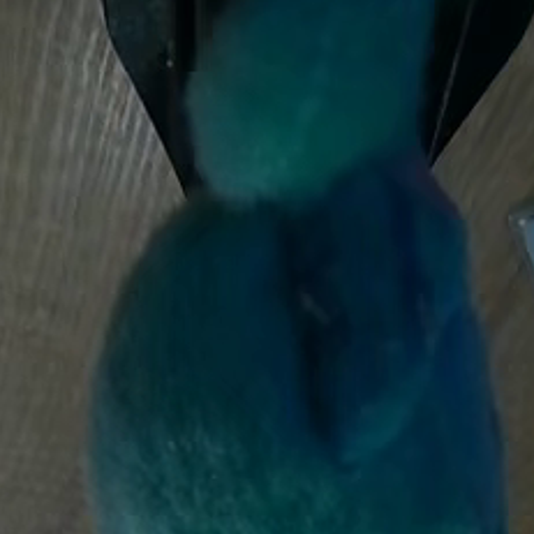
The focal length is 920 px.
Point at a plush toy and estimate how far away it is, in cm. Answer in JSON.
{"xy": [297, 463], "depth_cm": 7.0}
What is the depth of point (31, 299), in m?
0.210
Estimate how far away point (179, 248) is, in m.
0.073
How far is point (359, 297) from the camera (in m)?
0.069
